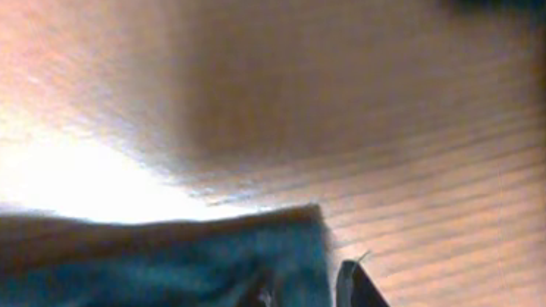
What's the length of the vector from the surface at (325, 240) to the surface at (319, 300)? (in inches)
0.8 in
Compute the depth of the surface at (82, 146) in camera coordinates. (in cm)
13.7 cm
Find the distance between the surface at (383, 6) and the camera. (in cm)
13.7 cm
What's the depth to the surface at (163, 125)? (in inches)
5.4 in
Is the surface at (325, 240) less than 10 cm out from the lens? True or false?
false
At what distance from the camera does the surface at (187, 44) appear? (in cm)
13.5 cm
